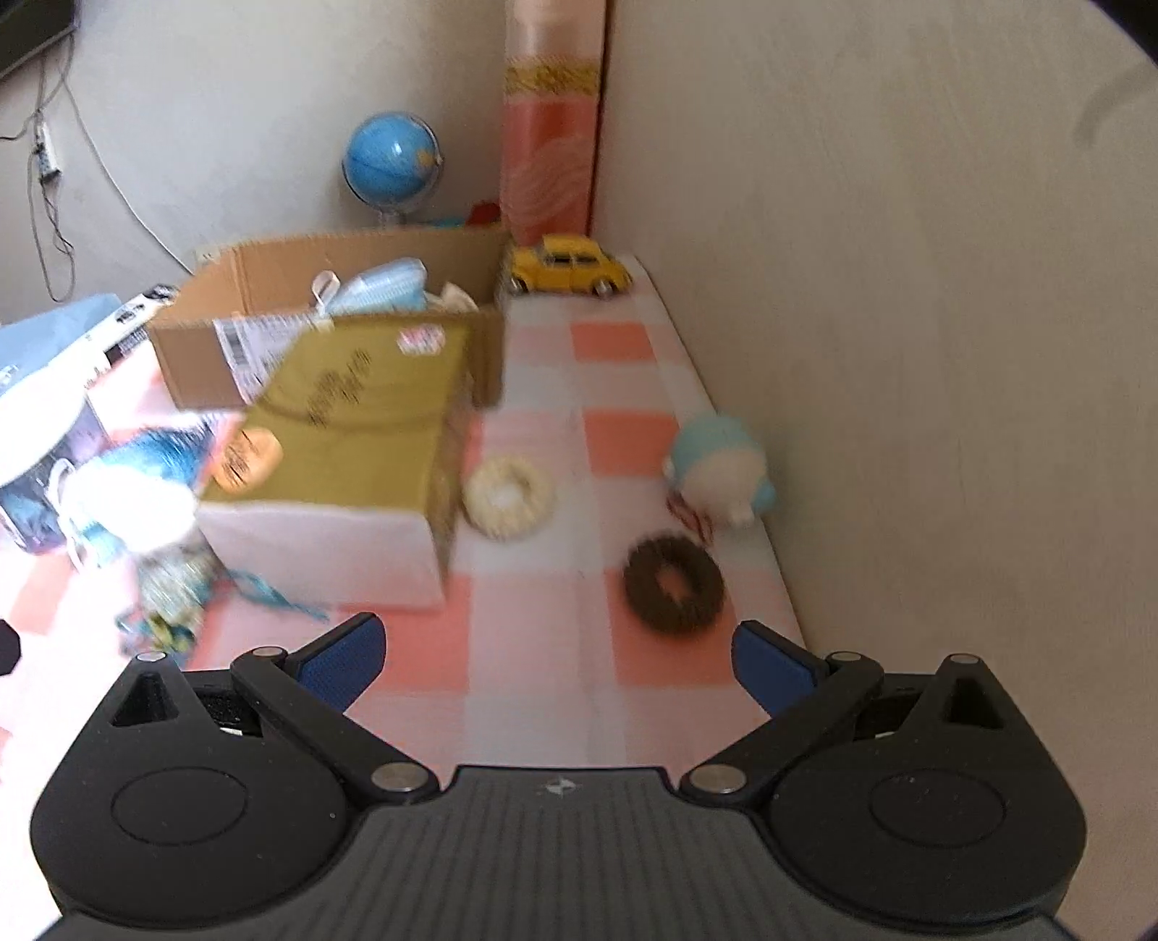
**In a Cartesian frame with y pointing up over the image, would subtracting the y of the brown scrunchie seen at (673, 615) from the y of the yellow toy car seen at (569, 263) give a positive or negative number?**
positive

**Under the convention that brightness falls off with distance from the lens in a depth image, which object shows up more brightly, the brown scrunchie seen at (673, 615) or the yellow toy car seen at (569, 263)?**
the brown scrunchie

